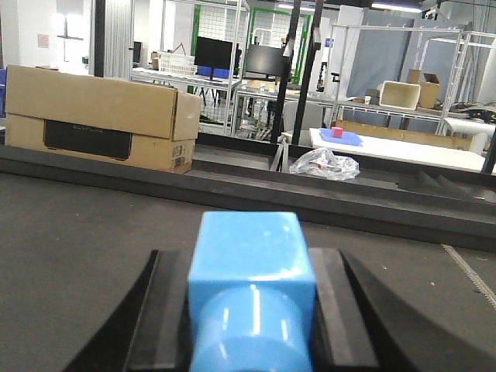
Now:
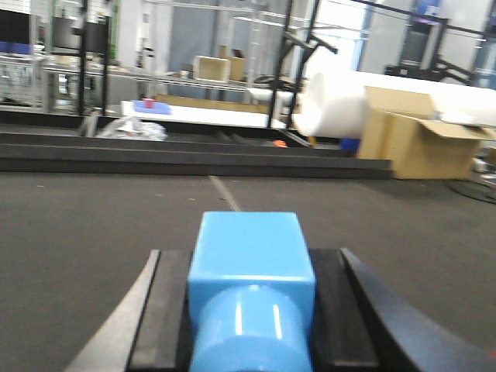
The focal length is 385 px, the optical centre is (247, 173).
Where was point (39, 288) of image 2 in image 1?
[82, 334]
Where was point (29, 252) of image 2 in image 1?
[73, 283]
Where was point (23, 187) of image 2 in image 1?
[74, 201]
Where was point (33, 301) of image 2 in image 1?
[74, 351]
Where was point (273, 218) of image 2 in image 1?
moved
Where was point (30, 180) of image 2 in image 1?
[81, 194]
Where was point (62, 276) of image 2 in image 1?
hidden
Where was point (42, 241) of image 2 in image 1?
[89, 269]
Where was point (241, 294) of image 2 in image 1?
moved
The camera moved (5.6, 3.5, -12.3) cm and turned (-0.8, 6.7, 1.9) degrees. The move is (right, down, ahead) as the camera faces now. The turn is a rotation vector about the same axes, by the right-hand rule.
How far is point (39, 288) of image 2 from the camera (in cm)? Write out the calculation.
Same point in image 1: (82, 334)
Lens distortion: small
Without the rotation = (82, 334) rotated by (0.8, -6.7, -1.9) degrees = (33, 343)
Parallax in y = 343 - 288 = 55 px
Pixels from centre = 343 - 173 = 170 px
Depth = (focal length * move down - pixels from centre * move ahead) / parallax = (385 * 3.5 - 170 * (-12.3)) / 55 = (1347.5 - (-2091)) / 55 = 3438.5 / 55 = 62.5 cm
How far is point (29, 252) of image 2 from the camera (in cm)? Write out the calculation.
Same point in image 1: (73, 283)
Lens distortion: small
Without the rotation = (73, 283) rotated by (0.8, -6.7, -1.9) degrees = (20, 291)
Parallax in y = 291 - 252 = 39 px
Pixels from centre = 291 - 173 = 118 px
Depth = (focal length * move down - pixels from centre * move ahead) / parallax = (385 * 3.5 - 118 * (-12.3)) / 39 = (1347.5 - (-1451.4)) / 39 = 2798.9 / 39 = 71.8 cm
